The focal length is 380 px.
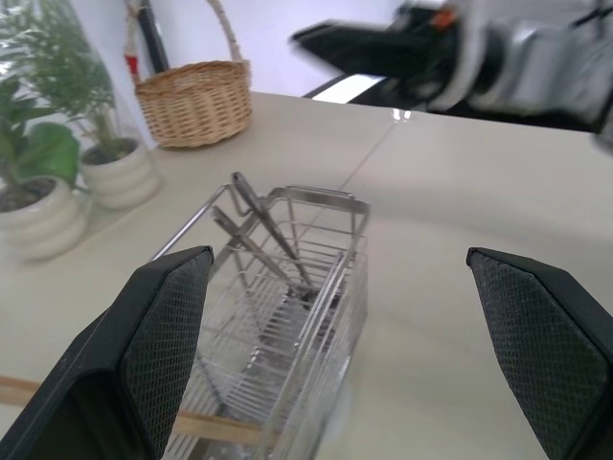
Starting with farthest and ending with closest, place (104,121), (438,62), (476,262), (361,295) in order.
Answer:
(104,121) → (361,295) → (438,62) → (476,262)

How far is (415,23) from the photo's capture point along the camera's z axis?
23.6 cm

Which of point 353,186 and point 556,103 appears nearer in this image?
point 556,103

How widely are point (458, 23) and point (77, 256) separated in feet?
1.60

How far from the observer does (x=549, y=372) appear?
69mm

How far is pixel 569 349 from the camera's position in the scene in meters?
0.06

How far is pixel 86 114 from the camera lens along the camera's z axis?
495mm

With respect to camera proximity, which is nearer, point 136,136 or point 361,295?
point 361,295

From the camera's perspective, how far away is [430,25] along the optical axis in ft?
0.77

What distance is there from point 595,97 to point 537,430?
10.36 inches

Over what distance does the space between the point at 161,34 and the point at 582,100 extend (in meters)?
0.91

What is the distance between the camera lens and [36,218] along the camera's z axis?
0.46m

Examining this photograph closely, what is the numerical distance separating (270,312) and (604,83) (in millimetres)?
305

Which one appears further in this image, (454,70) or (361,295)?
(361,295)

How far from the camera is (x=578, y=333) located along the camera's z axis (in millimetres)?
62

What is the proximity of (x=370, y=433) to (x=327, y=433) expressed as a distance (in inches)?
1.27

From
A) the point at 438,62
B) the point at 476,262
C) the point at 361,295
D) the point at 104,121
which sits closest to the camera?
the point at 476,262

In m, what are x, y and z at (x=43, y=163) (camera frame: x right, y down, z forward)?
(-0.340, -0.089, 0.485)

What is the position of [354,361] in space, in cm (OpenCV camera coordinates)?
(4.2, 11.3, 32.7)

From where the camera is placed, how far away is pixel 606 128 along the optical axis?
0.838 feet

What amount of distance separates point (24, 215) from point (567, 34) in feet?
1.82

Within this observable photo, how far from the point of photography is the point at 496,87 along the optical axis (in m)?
0.26

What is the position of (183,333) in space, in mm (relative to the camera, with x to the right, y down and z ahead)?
(-26, 21, 79)
